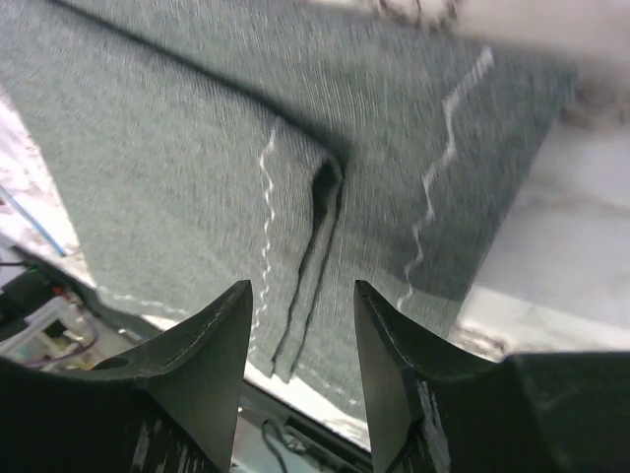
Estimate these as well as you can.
### How far forward, along the gripper's axis, is the stitched grey cloth at [128, 125] from the tips of the jaws? Answer in cm. Roughly is fine.
9

### Tell me whether the stitched grey cloth at [128, 125] sits left of the fingers.
Yes.

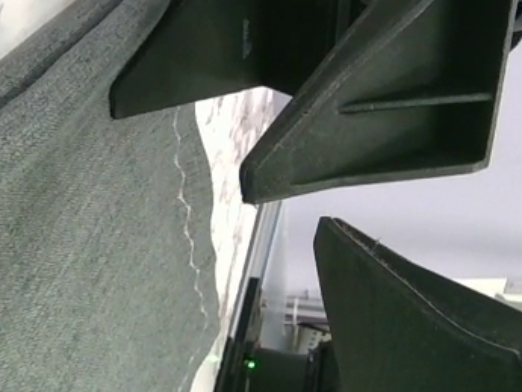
### Tell me whether the grey cloth at [94, 333] sits left of the fingers.
Yes.

